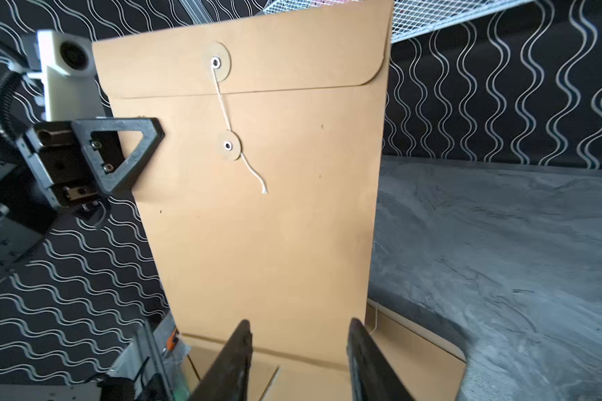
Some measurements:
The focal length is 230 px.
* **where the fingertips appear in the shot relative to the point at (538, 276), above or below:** below
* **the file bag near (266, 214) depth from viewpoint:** 20.5 cm
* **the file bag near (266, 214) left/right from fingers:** left by 3.2 cm
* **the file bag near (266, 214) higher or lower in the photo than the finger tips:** higher
